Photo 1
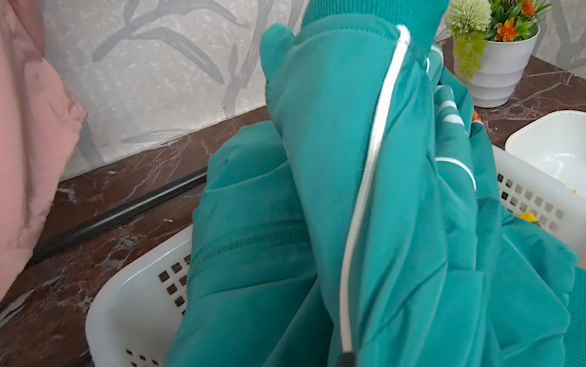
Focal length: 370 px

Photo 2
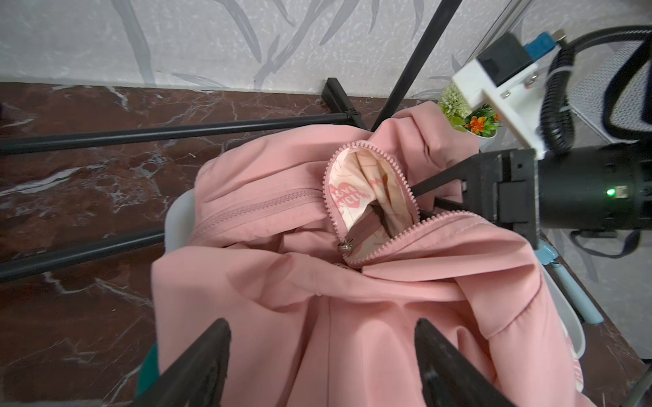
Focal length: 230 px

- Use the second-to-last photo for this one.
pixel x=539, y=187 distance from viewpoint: 31 centimetres
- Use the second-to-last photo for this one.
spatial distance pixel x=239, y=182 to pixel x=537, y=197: 27 centimetres
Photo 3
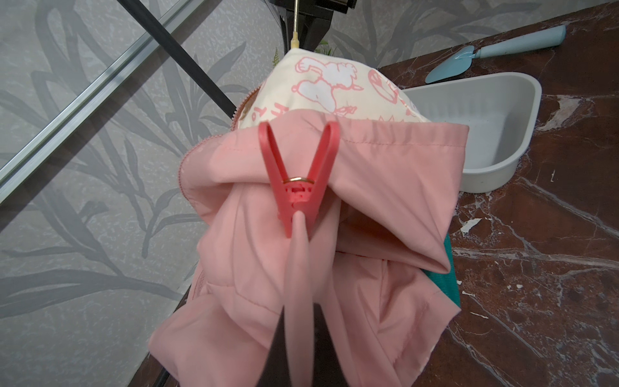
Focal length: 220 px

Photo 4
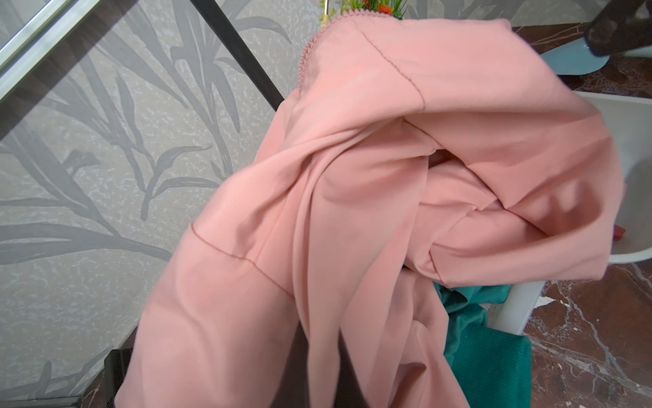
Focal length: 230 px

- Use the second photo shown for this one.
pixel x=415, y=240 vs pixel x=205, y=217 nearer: Pixel x=415, y=240
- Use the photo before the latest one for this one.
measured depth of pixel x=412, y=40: 58 centimetres
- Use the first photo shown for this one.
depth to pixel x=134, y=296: 32 centimetres
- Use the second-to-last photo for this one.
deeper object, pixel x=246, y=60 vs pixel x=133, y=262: Pixel x=246, y=60
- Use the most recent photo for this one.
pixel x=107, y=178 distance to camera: 44 centimetres
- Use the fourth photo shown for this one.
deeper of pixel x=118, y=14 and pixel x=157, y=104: Pixel x=157, y=104
